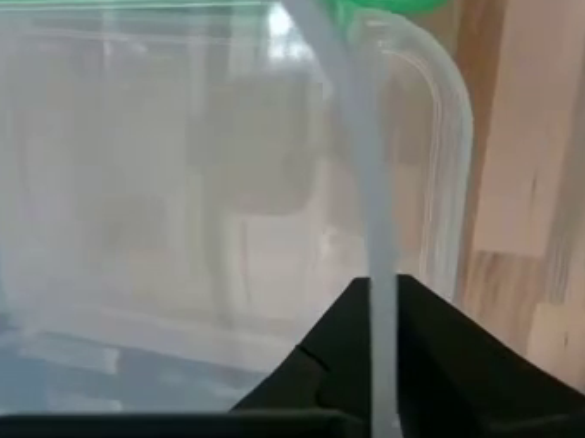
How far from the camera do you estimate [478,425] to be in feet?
0.187

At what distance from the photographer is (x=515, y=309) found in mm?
350

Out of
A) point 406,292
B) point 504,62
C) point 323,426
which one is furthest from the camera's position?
point 504,62

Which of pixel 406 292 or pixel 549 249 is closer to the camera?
pixel 406 292

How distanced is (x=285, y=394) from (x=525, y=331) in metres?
0.331

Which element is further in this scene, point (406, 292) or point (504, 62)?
point (504, 62)

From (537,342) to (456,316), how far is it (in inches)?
12.06

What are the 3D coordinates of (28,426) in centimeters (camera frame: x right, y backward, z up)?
(-1.7, -3.6, -1.3)

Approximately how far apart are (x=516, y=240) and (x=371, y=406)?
0.304m

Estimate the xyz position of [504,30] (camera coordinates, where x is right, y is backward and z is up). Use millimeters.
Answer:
(119, -303, 106)

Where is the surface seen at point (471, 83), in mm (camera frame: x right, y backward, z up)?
(105, -317, 79)

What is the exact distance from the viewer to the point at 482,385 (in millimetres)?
63

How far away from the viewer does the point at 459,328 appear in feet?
0.260

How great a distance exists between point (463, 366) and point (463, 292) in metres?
0.305

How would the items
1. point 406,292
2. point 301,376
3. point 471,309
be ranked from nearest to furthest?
point 301,376 < point 406,292 < point 471,309

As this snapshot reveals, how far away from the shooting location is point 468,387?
6.3 centimetres

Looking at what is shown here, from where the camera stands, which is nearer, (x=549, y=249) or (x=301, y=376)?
(x=301, y=376)

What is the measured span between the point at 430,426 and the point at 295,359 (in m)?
0.021

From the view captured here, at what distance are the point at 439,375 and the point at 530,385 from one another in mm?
11

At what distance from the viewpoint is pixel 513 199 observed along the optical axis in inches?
12.98

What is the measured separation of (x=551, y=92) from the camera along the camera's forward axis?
1.002ft

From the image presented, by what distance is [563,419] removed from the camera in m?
0.041

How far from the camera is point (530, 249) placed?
0.335m
